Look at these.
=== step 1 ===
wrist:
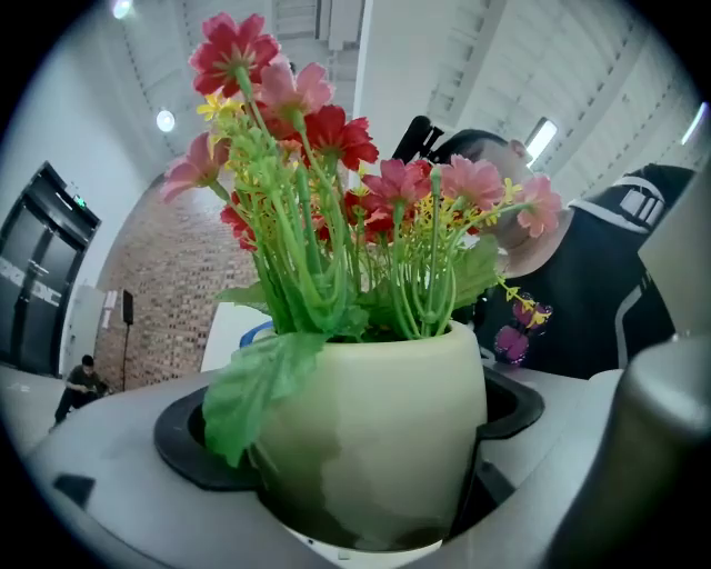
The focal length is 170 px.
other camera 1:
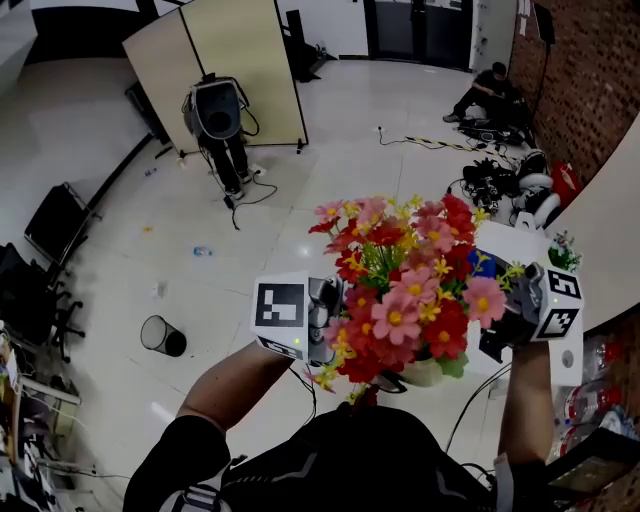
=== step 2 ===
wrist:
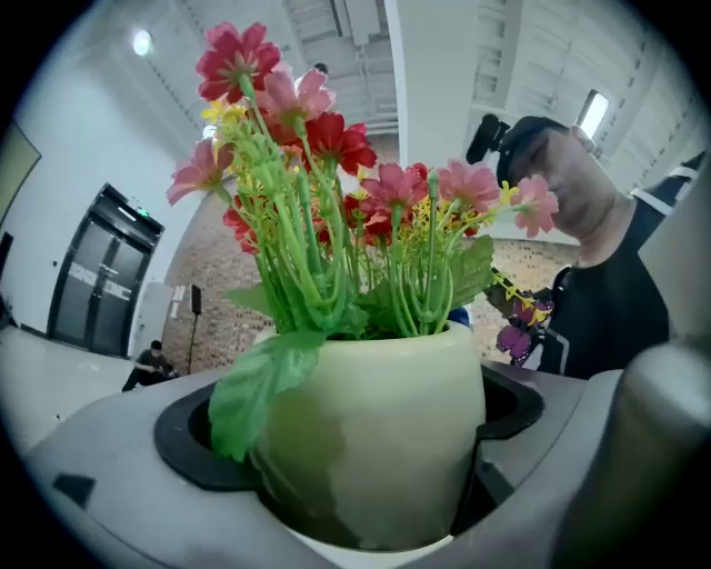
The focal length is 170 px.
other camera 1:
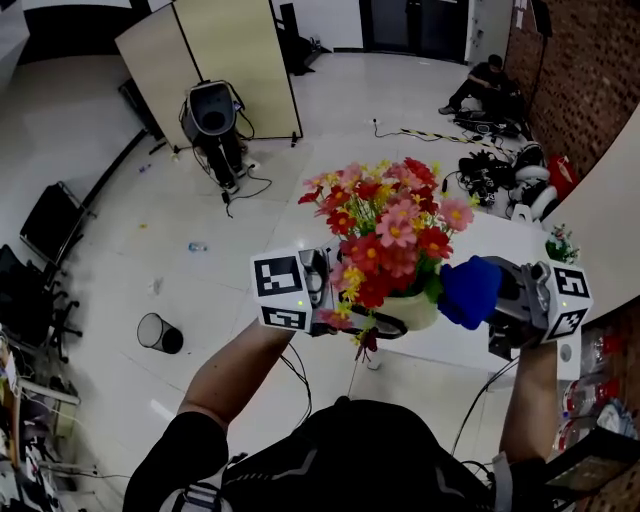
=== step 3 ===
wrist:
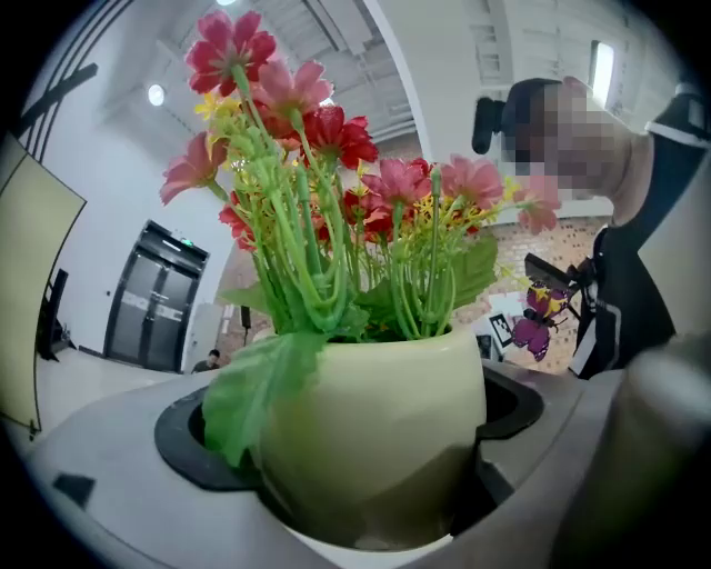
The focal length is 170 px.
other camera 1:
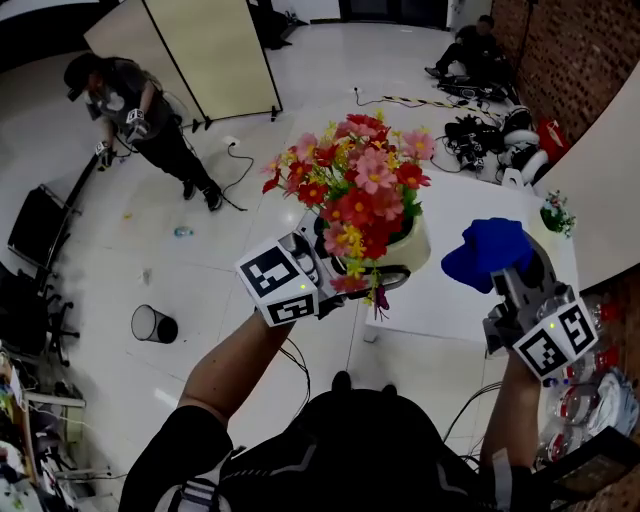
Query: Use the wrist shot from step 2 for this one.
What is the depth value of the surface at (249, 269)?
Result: 2.15 m.
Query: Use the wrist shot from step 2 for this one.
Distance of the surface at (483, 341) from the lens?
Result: 1.33 m.
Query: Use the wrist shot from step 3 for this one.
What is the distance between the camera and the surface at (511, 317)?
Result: 1.16 m.
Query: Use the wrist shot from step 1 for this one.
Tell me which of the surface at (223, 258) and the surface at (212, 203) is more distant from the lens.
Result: The surface at (212, 203).
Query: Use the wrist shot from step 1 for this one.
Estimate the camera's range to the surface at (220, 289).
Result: 1.54 m.
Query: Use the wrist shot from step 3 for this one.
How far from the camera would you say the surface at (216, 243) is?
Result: 3.89 m.
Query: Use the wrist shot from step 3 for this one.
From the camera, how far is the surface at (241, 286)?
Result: 3.19 m.
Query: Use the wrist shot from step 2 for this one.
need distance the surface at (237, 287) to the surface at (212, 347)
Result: 0.92 m.
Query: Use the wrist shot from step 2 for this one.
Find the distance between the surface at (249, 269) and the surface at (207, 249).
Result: 1.52 m.
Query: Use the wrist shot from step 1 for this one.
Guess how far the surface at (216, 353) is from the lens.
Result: 1.19 m.
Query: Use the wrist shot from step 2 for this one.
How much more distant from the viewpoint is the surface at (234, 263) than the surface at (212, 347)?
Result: 0.45 m.
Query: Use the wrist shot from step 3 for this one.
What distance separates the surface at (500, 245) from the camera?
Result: 1.41 m.
